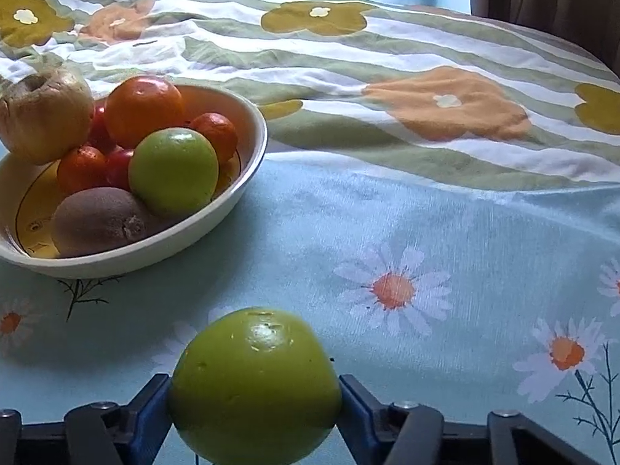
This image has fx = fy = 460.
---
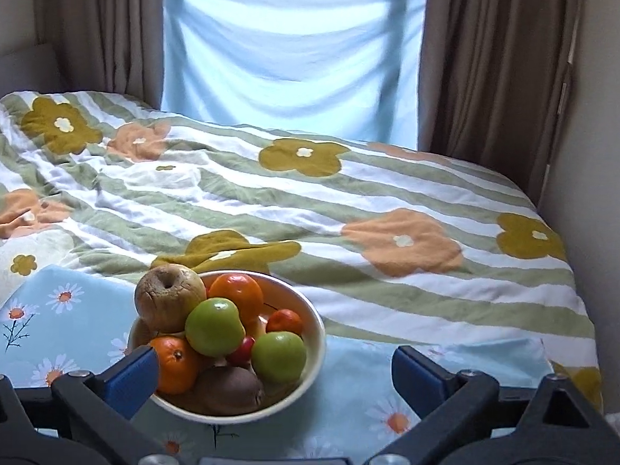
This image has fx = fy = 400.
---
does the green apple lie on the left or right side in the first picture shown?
left
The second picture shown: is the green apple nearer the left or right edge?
left
